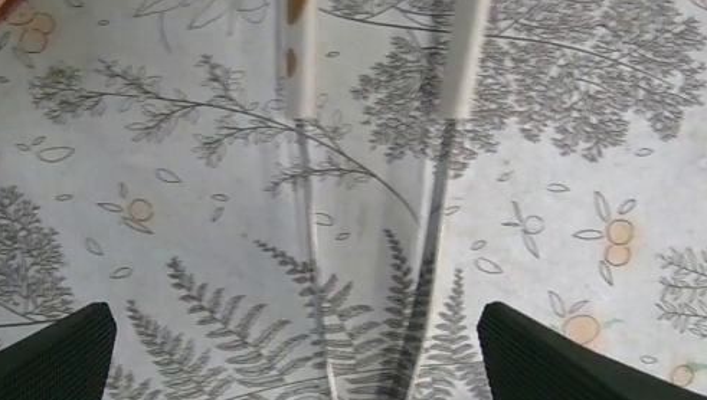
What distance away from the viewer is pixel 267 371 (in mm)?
204

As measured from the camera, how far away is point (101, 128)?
0.634 feet

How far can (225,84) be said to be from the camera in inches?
7.81

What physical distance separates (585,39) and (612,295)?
8.8 centimetres

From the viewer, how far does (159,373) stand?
0.20 metres

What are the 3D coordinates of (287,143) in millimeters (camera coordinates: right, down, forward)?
(-22, -18, 202)

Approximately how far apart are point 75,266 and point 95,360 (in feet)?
0.24

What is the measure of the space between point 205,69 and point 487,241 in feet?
0.36

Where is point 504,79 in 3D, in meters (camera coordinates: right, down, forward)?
(0.050, -0.040, 0.212)

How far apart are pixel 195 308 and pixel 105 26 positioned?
94 mm

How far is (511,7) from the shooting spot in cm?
21.1

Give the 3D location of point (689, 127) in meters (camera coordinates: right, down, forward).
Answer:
(0.115, -0.025, 0.223)

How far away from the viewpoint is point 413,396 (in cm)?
21.2

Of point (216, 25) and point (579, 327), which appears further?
point (579, 327)

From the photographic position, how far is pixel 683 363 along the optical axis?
22.7 cm

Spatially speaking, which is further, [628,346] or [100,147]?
[628,346]

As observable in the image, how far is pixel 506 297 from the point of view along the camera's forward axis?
0.22m

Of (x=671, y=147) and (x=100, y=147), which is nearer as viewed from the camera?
(x=100, y=147)

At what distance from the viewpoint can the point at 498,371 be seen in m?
0.14

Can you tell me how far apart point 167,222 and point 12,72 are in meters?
0.07

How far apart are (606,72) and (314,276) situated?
0.12 m
